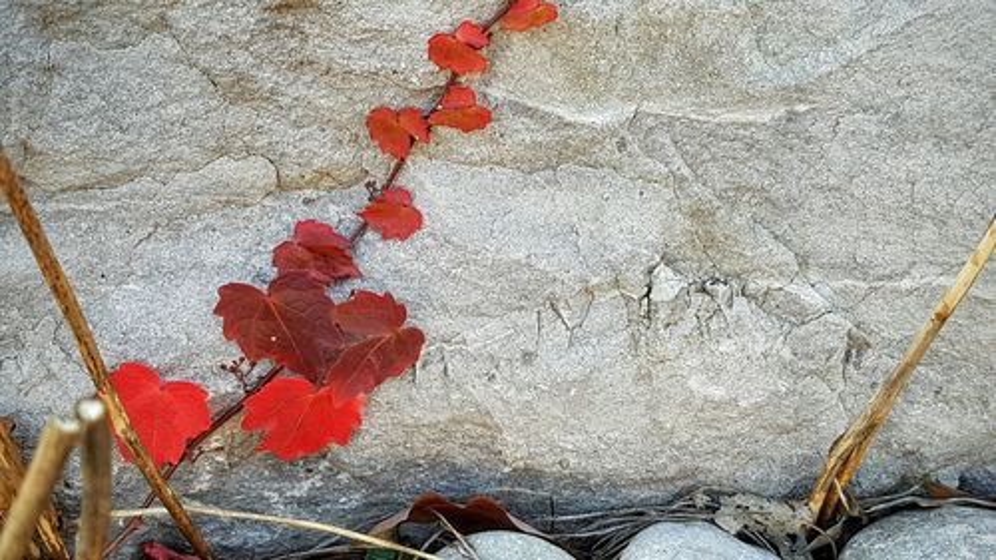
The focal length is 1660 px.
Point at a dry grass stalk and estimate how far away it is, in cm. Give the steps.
Position in the image: (94, 481)
Endpoints: (94, 559), (96, 399)
Apparent size = √((96 - 94)² + (559 - 399)²) = 160 px
Real size ≈ 4.7 cm
Depth = focal length · real size / apparent size = 1660 · 4.7 / 160 = 48.8 cm
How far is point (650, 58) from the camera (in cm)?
69.5
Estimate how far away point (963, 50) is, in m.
0.691
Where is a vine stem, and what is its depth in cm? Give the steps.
Position in the image: (190, 453)
Endpoints: (104, 557), (275, 365)
Apparent size = √((275 - 104)² + (557 - 365)²) = 257 px
Real size ≈ 10.9 cm
Depth = focal length · real size / apparent size = 1660 · 10.9 / 257 = 70.4 cm
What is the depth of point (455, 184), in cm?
70.9
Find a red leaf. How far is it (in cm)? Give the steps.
Position in the image: (281, 321)
Endpoints: (220, 299), (341, 343)
Apparent size = √((341 - 220)² + (343 - 299)²) = 129 px
Real size ≈ 5.3 cm
Depth = focal length · real size / apparent size = 1660 · 5.3 / 129 = 68.2 cm
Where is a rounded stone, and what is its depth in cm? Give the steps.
Position in the image: (506, 547)
Endpoints: (439, 553), (572, 559)
Apparent size = √((572 - 439)² + (559 - 553)²) = 133 px
Real size ≈ 5.5 cm
Depth = focal length · real size / apparent size = 1660 · 5.5 / 133 = 68.6 cm
